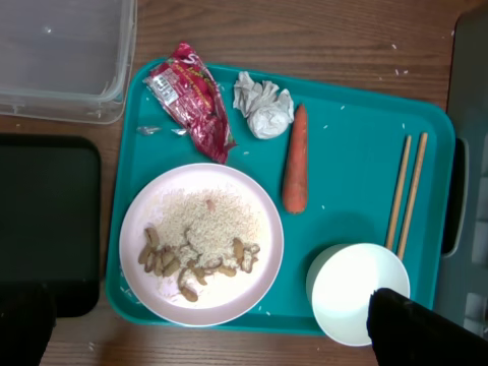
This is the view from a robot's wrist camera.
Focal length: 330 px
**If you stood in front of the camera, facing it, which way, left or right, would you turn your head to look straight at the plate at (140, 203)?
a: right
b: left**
a

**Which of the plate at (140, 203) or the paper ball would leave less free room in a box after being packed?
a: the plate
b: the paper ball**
a

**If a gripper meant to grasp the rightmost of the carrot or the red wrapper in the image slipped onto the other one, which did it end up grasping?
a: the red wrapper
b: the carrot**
a

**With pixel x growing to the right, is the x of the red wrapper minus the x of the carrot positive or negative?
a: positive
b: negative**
b

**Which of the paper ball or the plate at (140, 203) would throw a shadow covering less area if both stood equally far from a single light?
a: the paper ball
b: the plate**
a

